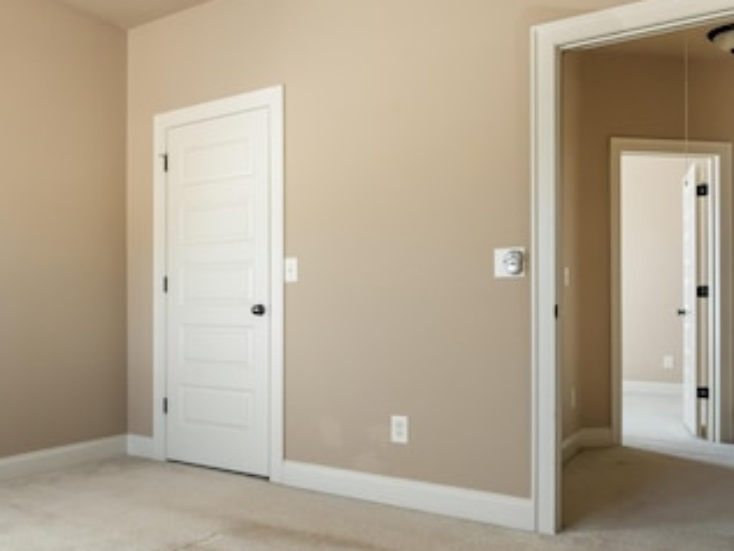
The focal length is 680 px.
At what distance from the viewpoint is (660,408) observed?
22.2ft

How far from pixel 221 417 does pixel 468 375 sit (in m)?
1.47

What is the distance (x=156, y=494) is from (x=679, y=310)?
19.0 ft

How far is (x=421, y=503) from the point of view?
3168mm

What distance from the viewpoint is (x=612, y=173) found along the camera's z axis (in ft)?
16.8

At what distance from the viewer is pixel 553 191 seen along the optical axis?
2.96 metres

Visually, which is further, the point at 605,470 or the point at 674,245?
the point at 674,245

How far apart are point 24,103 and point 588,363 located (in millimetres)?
4031

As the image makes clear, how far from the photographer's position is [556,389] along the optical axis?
9.66 feet

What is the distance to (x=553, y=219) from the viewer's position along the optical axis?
9.68 feet

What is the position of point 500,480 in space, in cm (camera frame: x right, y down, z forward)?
(55, 88, 303)

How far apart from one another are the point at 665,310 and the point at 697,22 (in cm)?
516

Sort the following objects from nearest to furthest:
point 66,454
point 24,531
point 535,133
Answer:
point 24,531
point 535,133
point 66,454

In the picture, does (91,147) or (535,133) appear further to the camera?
(91,147)

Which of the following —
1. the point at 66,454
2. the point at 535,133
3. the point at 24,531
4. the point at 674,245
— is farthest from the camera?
the point at 674,245

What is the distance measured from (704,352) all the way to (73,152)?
4.61 metres

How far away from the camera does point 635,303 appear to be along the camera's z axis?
300 inches

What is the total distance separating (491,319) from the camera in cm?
308

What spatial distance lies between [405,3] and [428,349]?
1.64 meters

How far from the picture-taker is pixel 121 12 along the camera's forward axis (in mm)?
3926

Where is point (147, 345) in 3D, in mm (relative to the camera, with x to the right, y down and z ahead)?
(-1378, 437, 4047)

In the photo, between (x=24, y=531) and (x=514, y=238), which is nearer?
(x=24, y=531)

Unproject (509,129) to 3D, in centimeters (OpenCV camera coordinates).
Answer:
(58, -62, 307)
